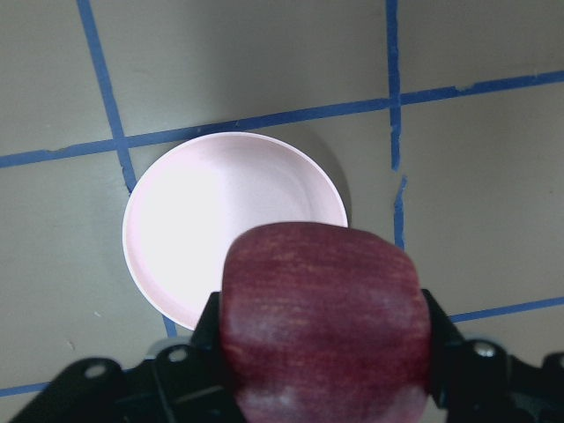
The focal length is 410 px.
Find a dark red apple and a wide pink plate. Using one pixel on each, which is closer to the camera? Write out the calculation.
Dark red apple: at (326, 326), depth ≈ 11.8 cm
Wide pink plate: at (220, 185), depth ≈ 36.8 cm
Comparison: 11.8 < 36.8
Answer: dark red apple
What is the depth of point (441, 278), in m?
0.424
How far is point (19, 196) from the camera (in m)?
0.364
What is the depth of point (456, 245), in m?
0.412
